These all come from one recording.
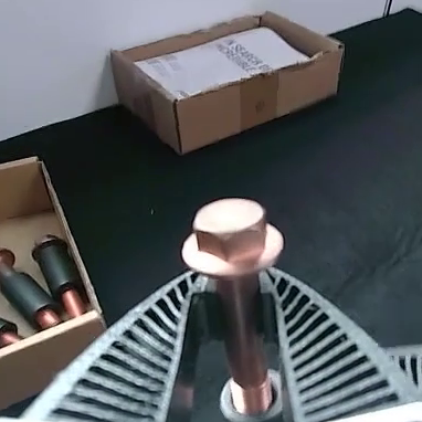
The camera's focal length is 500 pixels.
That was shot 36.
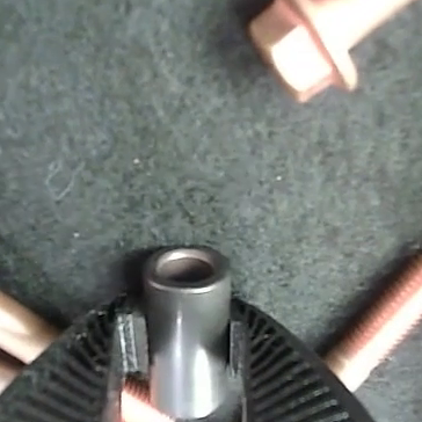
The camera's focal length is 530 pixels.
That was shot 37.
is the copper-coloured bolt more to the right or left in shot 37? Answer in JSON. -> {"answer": "right"}
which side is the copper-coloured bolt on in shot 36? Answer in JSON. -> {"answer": "left"}
